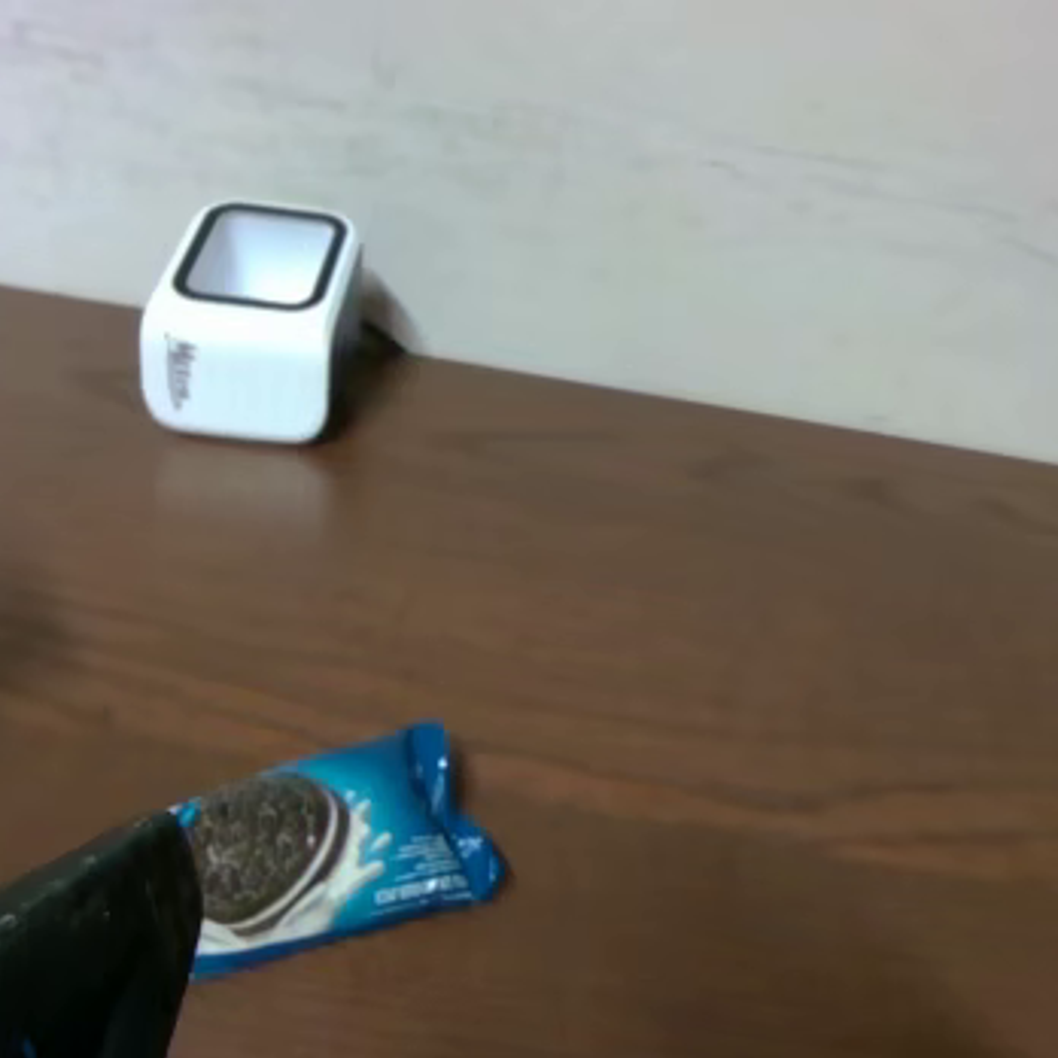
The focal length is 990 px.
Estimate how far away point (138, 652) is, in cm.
34.9
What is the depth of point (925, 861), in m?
0.321
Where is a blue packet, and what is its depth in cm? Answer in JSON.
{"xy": [338, 849], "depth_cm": 25.5}
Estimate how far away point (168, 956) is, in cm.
8.9
